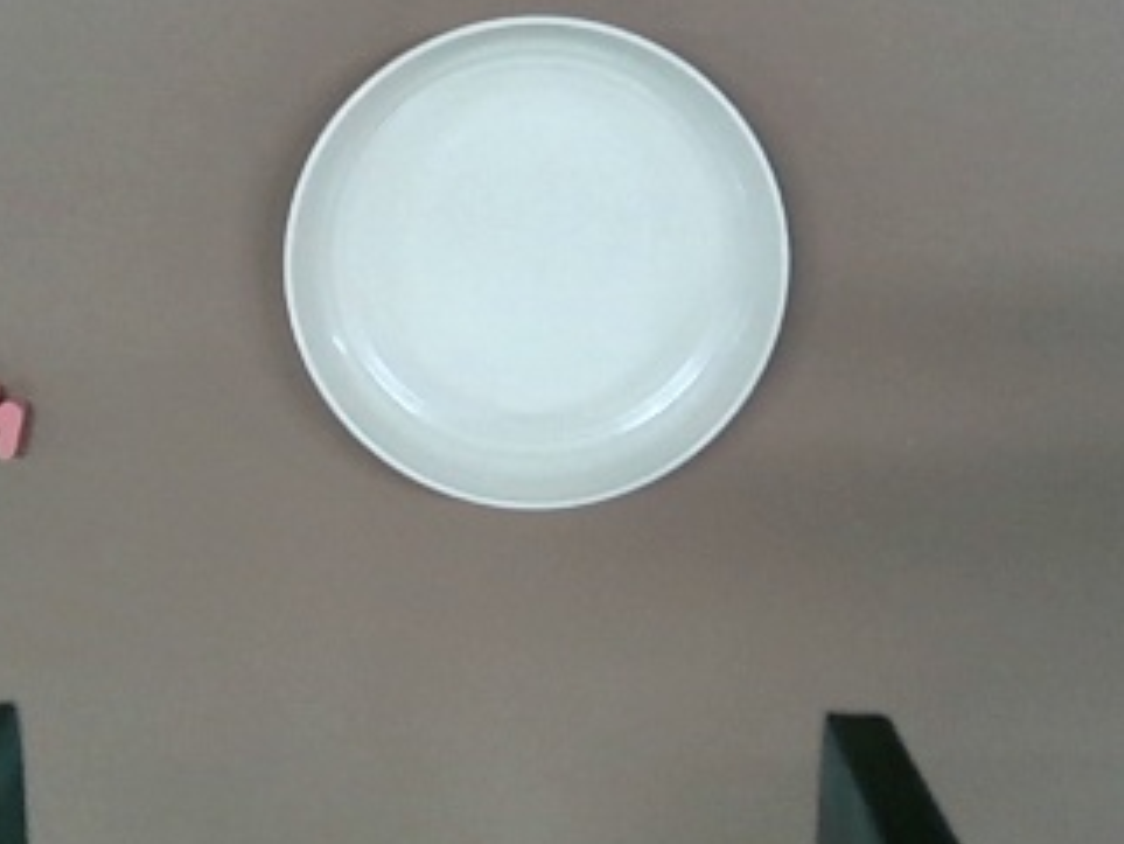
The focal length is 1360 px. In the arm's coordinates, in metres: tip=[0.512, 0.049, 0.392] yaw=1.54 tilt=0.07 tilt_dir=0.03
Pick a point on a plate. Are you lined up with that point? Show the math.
Plate: pixel (533, 260)
Where the gripper would land: (482, 220)
Offset right in the image ≈ 0.021 m
Offset up in the image ≈ -0.016 m
Image right, in the arm's axes = (cos(yaw), sin(yaw)) = (cos(1.54), sin(1.54)) = (0.031, 1.000)
Image up, in the arm's axes = (-sin(yaw), cos(yaw)) = (-1.000, 0.031)
Move = offset right × image right + offset up × image up = 0.021 × (0.031, 1.000) + (-0.016) × (-1.000, 0.031) = (0.017, 0.021) m
New position = tip + move = (0.512, 0.049) + (0.017, 0.021) = (0.529, 0.070) m
Length of the move = √(0.017² + 0.021²) = 0.027 m
Lined up (within 0.02 m)? 0.027 ≥ 0.02, so no
